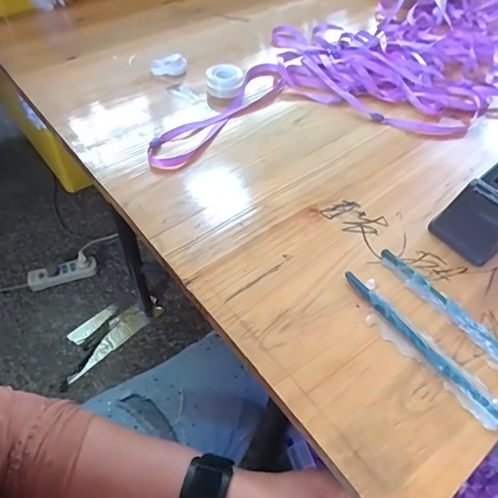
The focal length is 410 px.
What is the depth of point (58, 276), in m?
1.175
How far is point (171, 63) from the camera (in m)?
0.561
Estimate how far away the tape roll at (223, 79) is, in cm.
54.5
